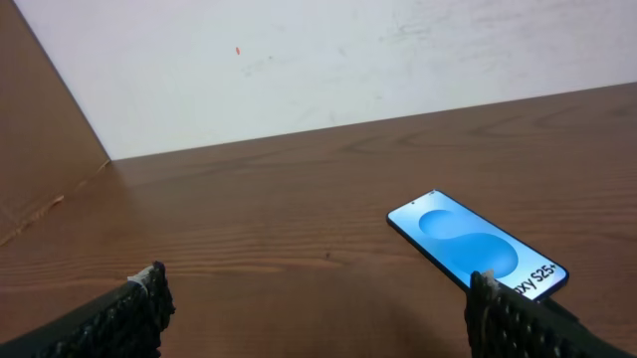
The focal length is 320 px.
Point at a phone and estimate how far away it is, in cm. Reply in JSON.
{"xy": [468, 247], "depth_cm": 29.6}
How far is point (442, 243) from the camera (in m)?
0.307
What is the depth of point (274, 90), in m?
0.592
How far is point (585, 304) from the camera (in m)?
0.239
